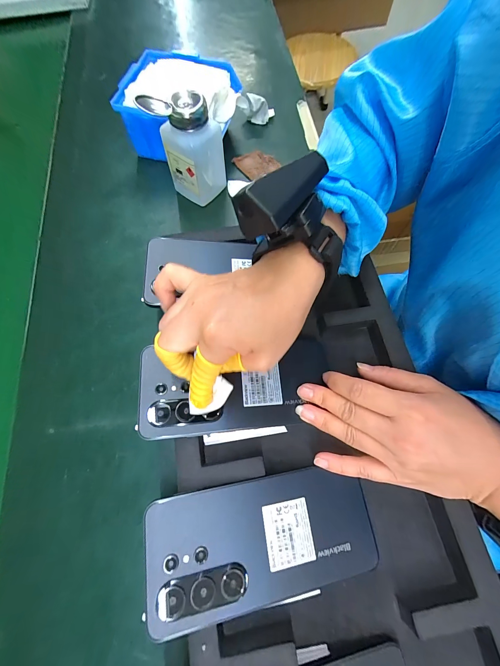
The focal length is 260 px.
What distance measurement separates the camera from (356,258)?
8.43 inches

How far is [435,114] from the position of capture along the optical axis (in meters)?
0.18

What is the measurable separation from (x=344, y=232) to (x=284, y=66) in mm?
531

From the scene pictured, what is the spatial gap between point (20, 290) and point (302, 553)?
792 millimetres

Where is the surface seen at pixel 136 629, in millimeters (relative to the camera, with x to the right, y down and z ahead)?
(-87, 228, 200)

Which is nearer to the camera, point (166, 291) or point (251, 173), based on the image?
point (166, 291)

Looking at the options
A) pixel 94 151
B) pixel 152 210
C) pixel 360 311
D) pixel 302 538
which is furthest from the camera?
pixel 94 151

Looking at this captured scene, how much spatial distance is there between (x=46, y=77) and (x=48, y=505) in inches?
40.55

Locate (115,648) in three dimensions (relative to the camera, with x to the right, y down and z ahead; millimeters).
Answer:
(-102, 239, 196)

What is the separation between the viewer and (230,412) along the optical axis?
21.7 centimetres

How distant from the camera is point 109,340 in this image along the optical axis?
27.7 centimetres

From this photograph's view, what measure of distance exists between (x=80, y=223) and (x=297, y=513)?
0.41m

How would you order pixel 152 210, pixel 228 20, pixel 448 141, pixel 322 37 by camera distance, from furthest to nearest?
pixel 322 37, pixel 228 20, pixel 152 210, pixel 448 141

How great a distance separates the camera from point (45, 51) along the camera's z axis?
0.65 meters

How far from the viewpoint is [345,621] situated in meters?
0.19

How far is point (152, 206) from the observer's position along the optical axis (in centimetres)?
34.0

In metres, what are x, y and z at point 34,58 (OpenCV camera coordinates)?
(-0.546, -0.697, 0.660)

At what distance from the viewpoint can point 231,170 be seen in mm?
362

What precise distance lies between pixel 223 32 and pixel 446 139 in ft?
1.97

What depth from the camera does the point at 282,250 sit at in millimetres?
190

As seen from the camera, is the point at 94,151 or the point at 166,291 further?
the point at 94,151

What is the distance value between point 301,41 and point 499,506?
1514 mm

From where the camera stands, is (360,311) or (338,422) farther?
(360,311)
